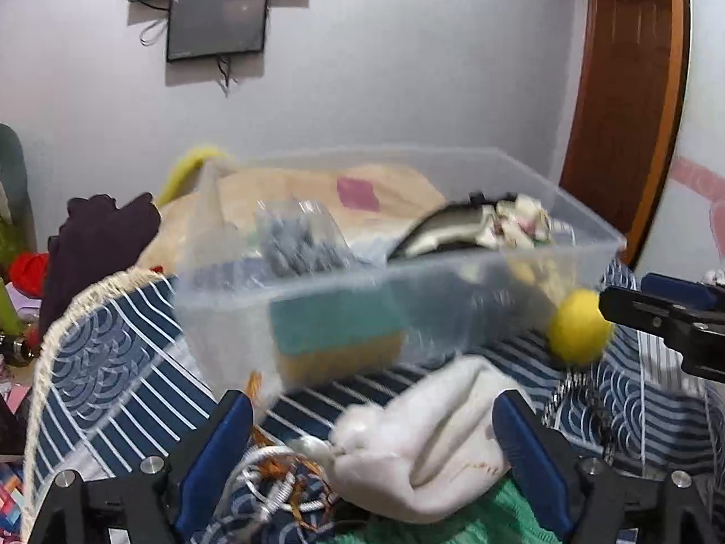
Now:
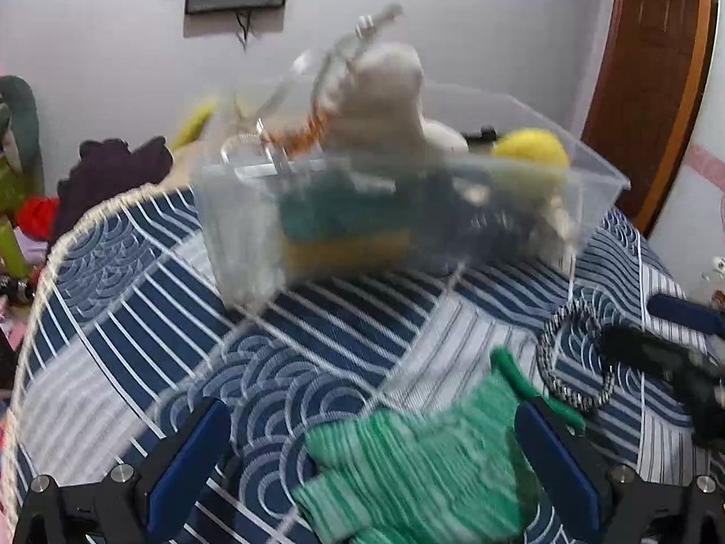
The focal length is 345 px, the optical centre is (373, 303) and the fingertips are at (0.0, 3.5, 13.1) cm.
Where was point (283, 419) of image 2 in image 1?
[295, 529]
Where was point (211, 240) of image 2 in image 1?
[203, 361]
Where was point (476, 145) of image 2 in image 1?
[465, 212]
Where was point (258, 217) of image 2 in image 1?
[252, 336]
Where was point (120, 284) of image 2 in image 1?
[117, 387]
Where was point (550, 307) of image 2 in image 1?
[548, 384]
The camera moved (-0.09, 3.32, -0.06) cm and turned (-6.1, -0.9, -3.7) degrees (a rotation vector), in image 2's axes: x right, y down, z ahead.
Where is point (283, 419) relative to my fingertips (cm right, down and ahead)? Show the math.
Same point in image 1: (295, 529)
Lens distortion: too large to triangulate
Depth by eye ≈ 13.3 cm
Right of the camera ≈ -3.7 cm
Down from the camera ≈ 4.8 cm
From the fingertips = (right, down, depth) - fingertips = (-3.7, 4.8, 13.3) - (0.0, 3.5, 13.1) = (-3.7, 1.3, 0.2) cm
Between the fingers? maybe
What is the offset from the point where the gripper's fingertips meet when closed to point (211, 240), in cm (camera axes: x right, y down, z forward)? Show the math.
Same point in image 1: (203, 361)
Lens distortion: too large to triangulate
Depth by eye ≈ 13.3 cm
Right of the camera ≈ -6.9 cm
Down from the camera ≈ -2.7 cm
From the fingertips = (right, down, depth) - fingertips = (-6.9, -2.7, 13.3) - (0.0, 3.5, 13.1) = (-6.9, -6.2, 0.2) cm
Between the fingers? no
